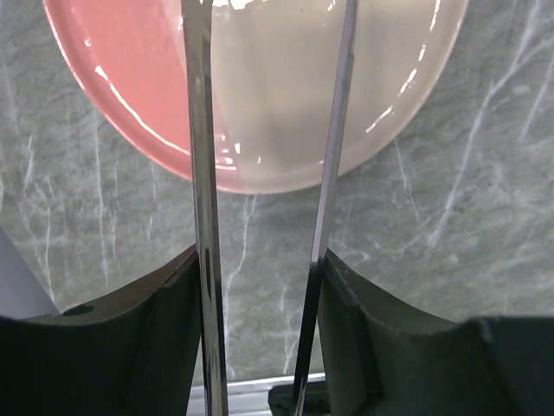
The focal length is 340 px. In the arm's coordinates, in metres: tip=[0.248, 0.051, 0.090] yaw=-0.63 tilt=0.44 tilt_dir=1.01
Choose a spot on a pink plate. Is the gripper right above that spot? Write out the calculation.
Pink plate: at (112, 78)
Going straight down, the gripper lands at: (270, 192)
Offset right in the picture ~ -0.089 m
Offset up in the picture ~ 0.065 m
Picture right, in the arm's axes = (cos(yaw), sin(yaw)) = (cos(-0.63), sin(-0.63)) = (0.808, -0.589)
Picture up, in the arm's axes = (-sin(yaw), cos(yaw)) = (0.589, 0.808)
Move = offset right * picture right + offset up * picture up = -0.089 * (0.808, -0.589) + 0.065 * (0.589, 0.808) = (-0.034, 0.105) m
Target = tip + move = (0.248, 0.051) + (-0.034, 0.105) = (0.214, 0.156) m
Length of the move = sqrt((-0.034)**2 + 0.105**2) = 0.110 m
Lined up (within 0.02 m)? 0.110 >= 0.02, so no
